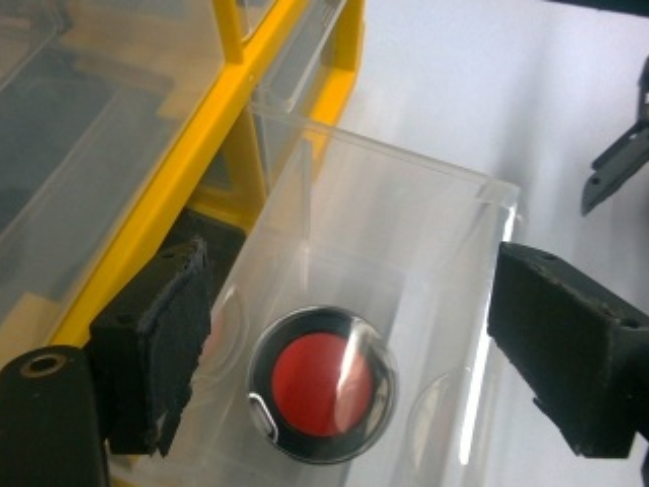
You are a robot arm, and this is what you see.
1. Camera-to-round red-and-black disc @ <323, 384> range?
0.182 m
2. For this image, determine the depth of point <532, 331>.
0.083 m
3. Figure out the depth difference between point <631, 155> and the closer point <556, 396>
0.111 m
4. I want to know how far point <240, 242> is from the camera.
0.221 m
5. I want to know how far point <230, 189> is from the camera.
0.207 m
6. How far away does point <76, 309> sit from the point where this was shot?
0.101 m
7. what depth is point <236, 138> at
0.170 m
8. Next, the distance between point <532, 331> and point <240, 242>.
0.161 m
